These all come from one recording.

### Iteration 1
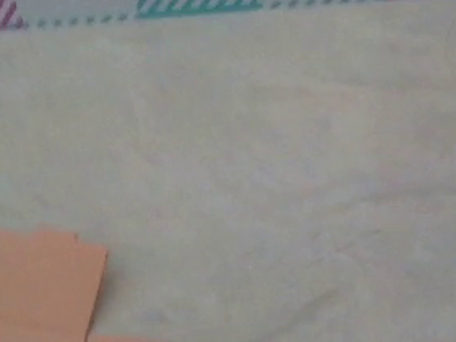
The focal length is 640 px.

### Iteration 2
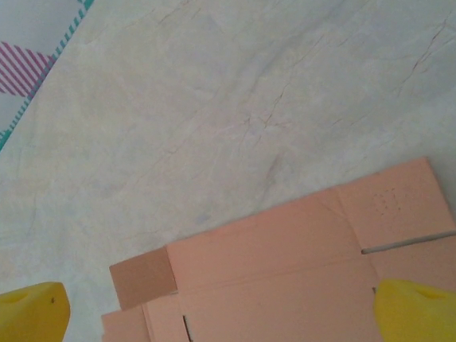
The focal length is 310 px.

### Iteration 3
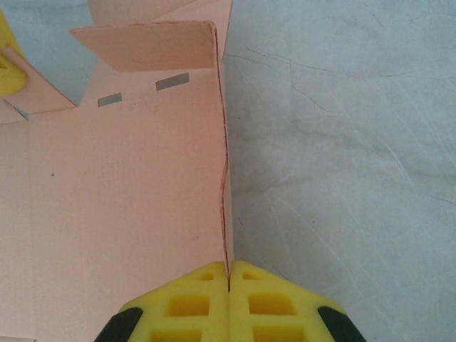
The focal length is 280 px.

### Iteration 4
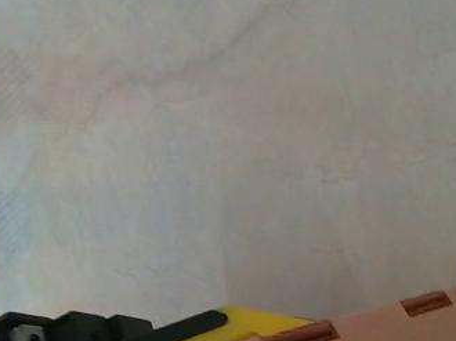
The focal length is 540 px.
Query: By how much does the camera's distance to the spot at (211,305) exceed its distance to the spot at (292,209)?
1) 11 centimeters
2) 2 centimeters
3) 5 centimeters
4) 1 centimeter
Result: 3
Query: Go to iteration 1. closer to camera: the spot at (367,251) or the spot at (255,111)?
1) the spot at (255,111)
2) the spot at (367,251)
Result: 2
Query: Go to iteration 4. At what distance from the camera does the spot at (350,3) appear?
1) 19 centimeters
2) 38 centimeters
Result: 1
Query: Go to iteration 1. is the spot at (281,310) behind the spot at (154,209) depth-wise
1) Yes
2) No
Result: 2
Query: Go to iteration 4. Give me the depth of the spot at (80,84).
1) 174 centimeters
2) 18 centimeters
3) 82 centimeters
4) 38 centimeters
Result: 4
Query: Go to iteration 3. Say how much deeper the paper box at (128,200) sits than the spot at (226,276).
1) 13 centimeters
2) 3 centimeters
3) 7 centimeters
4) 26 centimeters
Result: 3
